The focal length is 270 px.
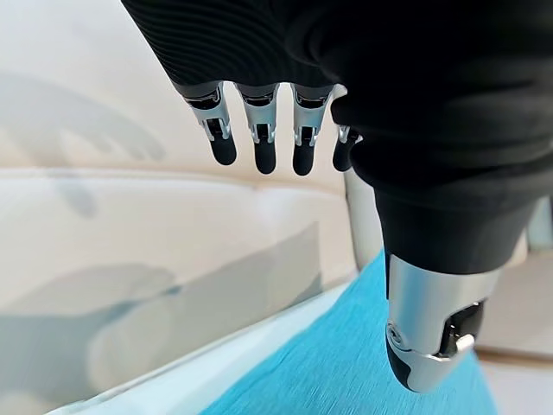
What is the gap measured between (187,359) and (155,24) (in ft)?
0.85

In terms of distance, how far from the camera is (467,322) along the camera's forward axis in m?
0.07

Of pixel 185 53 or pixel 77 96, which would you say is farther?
pixel 77 96

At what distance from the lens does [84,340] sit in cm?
20.2

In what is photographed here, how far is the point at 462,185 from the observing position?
0.05 metres

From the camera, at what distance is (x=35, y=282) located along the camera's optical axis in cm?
19.3

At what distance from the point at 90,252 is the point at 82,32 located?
180 mm

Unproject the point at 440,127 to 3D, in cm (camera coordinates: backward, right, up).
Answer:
(-4.6, 2.7, 1.7)

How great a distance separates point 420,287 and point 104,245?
233 mm

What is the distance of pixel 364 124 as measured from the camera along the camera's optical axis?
56mm

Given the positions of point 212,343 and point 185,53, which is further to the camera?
point 212,343

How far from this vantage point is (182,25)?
0.07 meters

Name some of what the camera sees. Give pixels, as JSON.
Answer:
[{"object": "cushion", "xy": [346, 363]}]

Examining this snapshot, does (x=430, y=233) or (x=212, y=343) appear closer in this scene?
(x=430, y=233)

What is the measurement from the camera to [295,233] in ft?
1.26

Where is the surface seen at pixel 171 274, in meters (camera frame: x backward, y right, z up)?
(-0.251, -0.102, -0.047)

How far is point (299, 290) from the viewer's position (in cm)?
37.9

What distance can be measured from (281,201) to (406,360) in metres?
0.30
